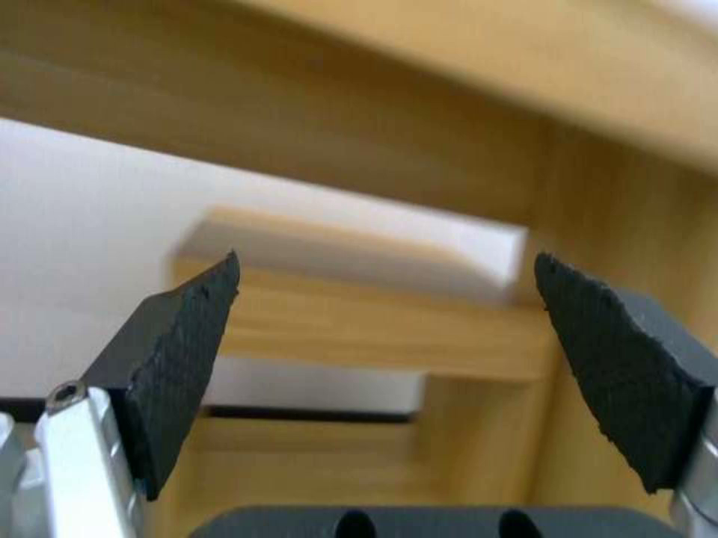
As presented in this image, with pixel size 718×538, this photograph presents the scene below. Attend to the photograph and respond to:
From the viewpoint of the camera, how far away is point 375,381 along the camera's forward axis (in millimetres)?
1105

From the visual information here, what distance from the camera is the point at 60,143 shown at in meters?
0.760

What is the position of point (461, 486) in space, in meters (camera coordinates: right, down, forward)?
(0.192, 0.313, 0.703)

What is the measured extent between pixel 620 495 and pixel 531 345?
18.9 cm

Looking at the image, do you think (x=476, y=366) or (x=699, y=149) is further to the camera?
(x=476, y=366)

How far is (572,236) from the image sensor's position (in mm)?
611

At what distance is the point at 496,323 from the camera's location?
55.9 centimetres

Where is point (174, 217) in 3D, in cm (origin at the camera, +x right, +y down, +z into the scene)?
(-44.4, -9.5, 85.6)

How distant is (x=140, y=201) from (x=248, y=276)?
552 millimetres

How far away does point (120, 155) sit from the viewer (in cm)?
79.5

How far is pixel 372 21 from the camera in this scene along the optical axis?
269 millimetres

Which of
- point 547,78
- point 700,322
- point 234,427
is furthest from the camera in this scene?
point 234,427

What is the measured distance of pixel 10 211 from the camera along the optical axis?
2.522 feet

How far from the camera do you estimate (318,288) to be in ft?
1.549

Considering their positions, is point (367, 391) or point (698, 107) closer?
point (698, 107)

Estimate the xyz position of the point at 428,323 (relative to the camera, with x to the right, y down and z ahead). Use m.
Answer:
(0.097, 0.057, 0.529)

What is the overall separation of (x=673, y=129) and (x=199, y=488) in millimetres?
819

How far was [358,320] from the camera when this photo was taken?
0.498 meters

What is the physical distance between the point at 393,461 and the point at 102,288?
75.7 centimetres

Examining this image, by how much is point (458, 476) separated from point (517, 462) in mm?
125

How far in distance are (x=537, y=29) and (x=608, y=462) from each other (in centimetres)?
48.1

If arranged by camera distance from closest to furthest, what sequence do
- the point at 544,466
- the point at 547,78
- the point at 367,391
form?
the point at 547,78 < the point at 544,466 < the point at 367,391
